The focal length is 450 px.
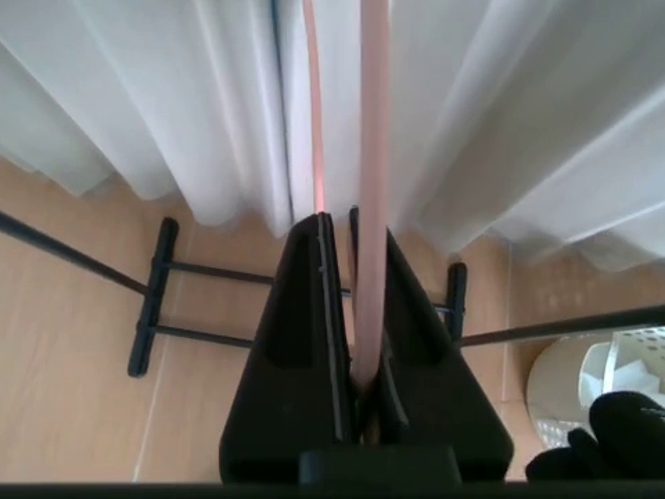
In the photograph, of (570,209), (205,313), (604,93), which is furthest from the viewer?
(205,313)

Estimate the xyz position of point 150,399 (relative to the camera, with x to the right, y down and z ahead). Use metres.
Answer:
(-0.441, 0.362, 1.063)

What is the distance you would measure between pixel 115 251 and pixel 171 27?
2.573ft

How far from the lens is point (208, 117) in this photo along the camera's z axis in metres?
0.74

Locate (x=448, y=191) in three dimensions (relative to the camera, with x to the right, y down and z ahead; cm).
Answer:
(23.8, -12.1, 96.5)

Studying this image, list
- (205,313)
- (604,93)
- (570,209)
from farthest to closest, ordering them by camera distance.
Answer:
(205,313) → (570,209) → (604,93)

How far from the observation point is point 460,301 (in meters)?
1.16

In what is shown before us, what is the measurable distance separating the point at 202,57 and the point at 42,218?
85.3cm

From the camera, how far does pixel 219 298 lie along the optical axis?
1.15m

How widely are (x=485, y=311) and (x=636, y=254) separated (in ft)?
1.18

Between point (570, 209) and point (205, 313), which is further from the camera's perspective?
point (205, 313)

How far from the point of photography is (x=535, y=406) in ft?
3.46

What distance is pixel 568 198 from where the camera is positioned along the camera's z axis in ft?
3.05

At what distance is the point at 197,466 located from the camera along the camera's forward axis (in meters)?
1.03

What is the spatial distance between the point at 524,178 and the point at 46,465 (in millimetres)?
1174

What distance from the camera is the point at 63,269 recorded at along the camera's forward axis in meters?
1.14

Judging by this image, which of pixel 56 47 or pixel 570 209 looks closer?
pixel 56 47

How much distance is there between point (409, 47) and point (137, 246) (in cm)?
90.7

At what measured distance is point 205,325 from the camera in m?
1.13

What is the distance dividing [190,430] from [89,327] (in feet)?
1.20

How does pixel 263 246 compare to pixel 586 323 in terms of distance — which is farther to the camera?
pixel 263 246

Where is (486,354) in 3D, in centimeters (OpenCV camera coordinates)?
(38.2, 26.1, 115.9)

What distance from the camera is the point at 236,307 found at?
3.757 feet
